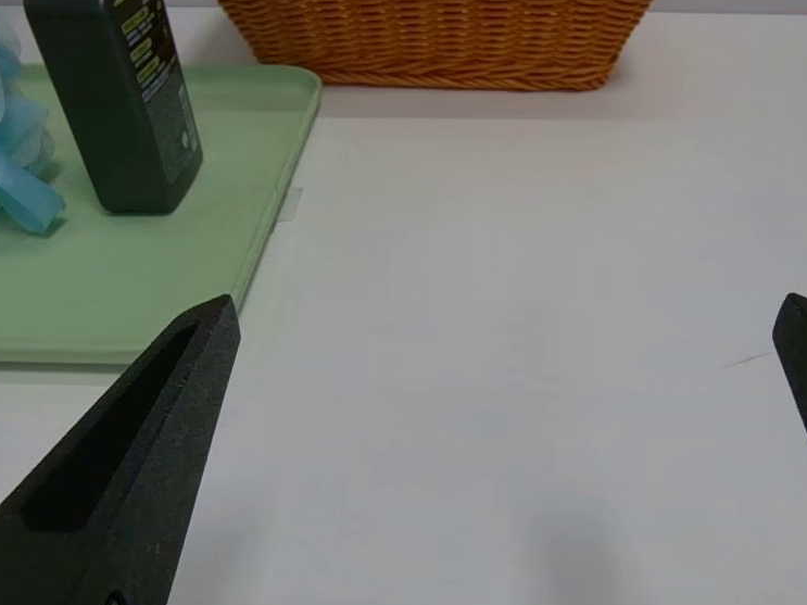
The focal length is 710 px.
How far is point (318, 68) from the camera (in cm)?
45.5
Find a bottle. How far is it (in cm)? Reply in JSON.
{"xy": [92, 4], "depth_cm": 27.1}
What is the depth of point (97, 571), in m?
0.066
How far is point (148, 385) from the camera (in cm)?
9.1
